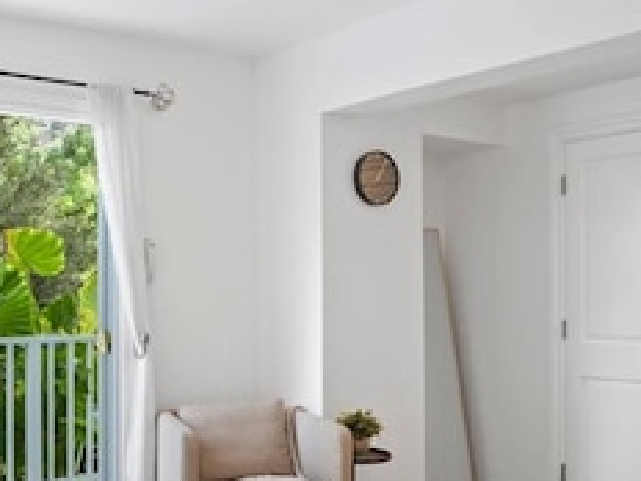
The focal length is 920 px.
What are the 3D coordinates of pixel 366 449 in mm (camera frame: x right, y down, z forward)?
(195, 925, 4030)

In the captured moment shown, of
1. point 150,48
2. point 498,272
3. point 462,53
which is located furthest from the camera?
point 498,272

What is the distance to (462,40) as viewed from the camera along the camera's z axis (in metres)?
3.68

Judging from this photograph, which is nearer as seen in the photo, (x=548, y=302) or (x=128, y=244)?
(x=128, y=244)

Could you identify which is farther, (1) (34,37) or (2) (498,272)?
(2) (498,272)

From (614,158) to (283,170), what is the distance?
1.61 meters

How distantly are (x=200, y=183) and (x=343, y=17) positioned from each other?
104cm

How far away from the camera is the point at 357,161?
4453 mm

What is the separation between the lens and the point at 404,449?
179 inches

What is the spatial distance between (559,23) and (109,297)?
7.40 ft

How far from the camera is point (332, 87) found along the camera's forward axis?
426 cm

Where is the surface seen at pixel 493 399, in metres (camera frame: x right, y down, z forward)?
(0.94, 0.89, 5.16)

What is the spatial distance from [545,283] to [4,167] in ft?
12.7

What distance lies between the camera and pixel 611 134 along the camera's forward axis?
4.67 m

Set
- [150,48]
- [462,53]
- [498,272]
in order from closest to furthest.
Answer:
1. [462,53]
2. [150,48]
3. [498,272]

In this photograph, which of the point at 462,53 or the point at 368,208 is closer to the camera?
the point at 462,53

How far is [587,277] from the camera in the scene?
4753 millimetres

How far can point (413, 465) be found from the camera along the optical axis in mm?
4582

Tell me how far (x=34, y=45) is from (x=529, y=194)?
2636mm

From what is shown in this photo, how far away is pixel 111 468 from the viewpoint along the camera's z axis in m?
4.21

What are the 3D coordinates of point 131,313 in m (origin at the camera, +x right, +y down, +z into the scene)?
(-0.87, 0.34, 4.10)

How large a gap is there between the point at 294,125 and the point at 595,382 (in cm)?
196

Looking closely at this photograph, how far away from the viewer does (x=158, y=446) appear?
4.07 metres
